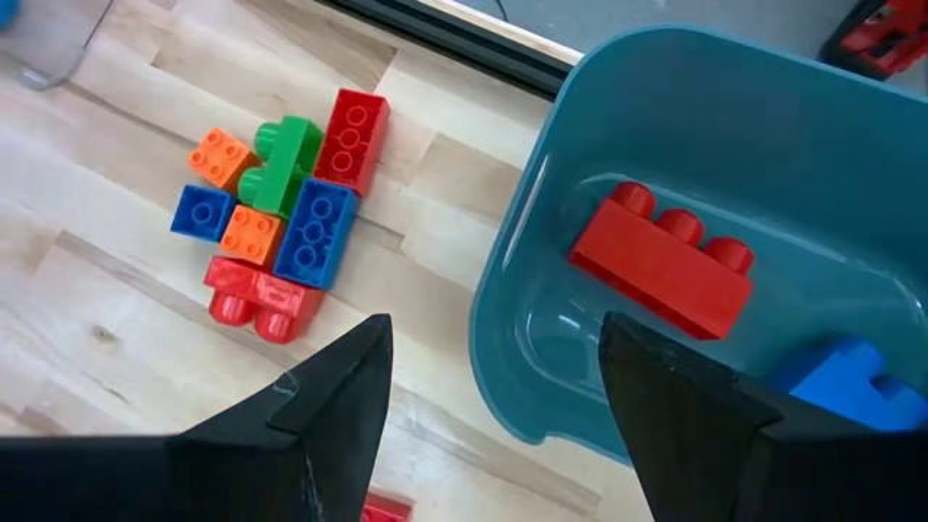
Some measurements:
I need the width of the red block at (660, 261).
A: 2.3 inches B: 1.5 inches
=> A
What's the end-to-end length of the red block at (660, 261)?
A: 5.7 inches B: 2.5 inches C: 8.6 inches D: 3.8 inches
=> D
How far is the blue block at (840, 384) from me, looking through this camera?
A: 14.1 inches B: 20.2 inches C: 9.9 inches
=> C
